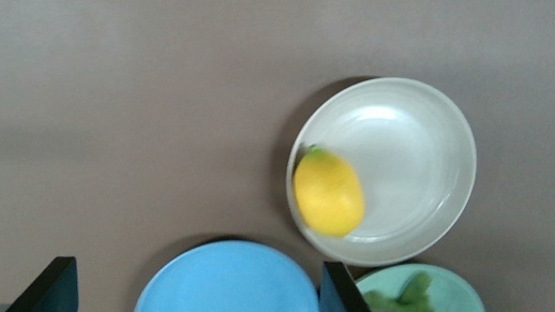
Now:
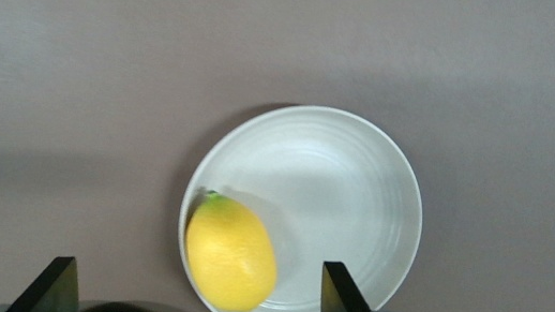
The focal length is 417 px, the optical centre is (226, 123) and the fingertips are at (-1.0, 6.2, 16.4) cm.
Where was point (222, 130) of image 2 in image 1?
[317, 98]
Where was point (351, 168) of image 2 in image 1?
[420, 128]
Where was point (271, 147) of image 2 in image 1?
[356, 111]
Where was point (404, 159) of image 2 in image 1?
[463, 120]
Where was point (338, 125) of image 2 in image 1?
[410, 94]
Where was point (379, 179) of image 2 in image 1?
[441, 137]
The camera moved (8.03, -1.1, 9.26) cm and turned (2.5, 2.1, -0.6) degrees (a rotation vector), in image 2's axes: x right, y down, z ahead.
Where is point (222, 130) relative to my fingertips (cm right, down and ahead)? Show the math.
Same point in image 1: (317, 98)
Lens distortion: small
With the camera's turn undone = (317, 98) rotated by (-2.5, -2.1, 0.6) degrees = (301, 117)
Shift in x = 301 - 222 = 79 px
Pixels from centre = 301 - 226 = 75 px
Depth = (focal length * move right - pixels from centre * move ahead) / shift = (417 * 8.03 - 75 * 9.26) / 79 = (3348.51 - 694.5) / 79 = 2654.01 / 79 = 33.6 cm
Right of the camera = (x - centre x) * depth / focal length = (222 - 226) * 33.6 / 417 = -0.3 cm
Down from the camera = (y - centre y) * depth / focal length = (130 - 123) * 33.6 / 417 = 0.6 cm
Offset = (right, down, depth) - fingertips = (-0.3, 0.6, 33.6) - (-1.0, 6.2, 16.4) = (0.7, -5.6, 17.2) cm
Between the fingers? no
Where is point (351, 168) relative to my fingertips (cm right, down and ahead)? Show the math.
Same point in image 1: (420, 128)
Lens distortion: small
With the camera's turn undone = (420, 128) rotated by (-2.5, -2.1, 0.6) degrees = (402, 148)
Shift in x = 402 - 351 = 51 px
Pixels from centre = 402 - 226 = 176 px
Depth = (focal length * move right - pixels from centre * move ahead) / shift = (417 * 8.03 - 176 * 9.26) / 51 = (3348.51 - 1629.76) / 51 = 1718.75 / 51 = 33.7 cm
Right of the camera = (x - centre x) * depth / focal length = (351 - 226) * 33.7 / 417 = 10.1 cm
Down from the camera = (y - centre y) * depth / focal length = (168 - 123) * 33.7 / 417 = 3.6 cm
Offset = (right, down, depth) - fingertips = (10.1, 3.6, 33.7) - (-1.0, 6.2, 16.4) = (11.1, -2.6, 17.3) cm
Between the fingers? no
